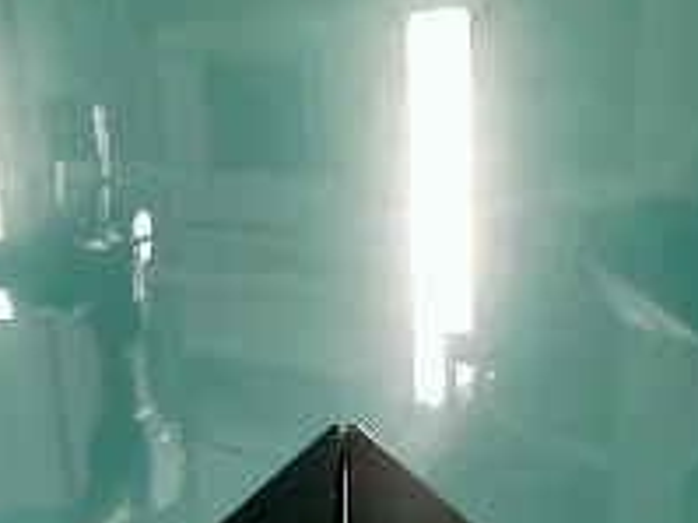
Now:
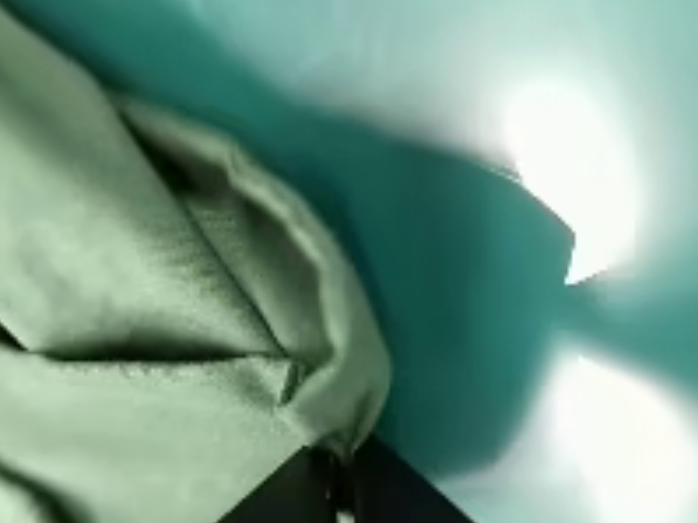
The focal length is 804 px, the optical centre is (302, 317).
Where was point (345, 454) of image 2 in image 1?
on the gripper
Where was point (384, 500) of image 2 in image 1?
on the gripper
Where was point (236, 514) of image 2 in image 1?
on the gripper
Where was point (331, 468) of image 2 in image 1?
on the gripper
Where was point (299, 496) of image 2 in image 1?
on the gripper
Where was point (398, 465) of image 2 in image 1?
on the gripper
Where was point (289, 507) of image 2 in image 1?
on the gripper
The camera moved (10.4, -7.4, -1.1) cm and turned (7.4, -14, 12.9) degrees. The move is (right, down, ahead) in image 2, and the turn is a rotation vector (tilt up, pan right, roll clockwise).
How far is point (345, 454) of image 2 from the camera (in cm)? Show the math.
Match in image 1: it moves with the camera, so can't triangulate
Depth by eye ≈ 14.9 cm
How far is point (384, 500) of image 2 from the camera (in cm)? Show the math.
Match in image 1: it moves with the camera, so can't triangulate
Depth by eye ≈ 12.7 cm
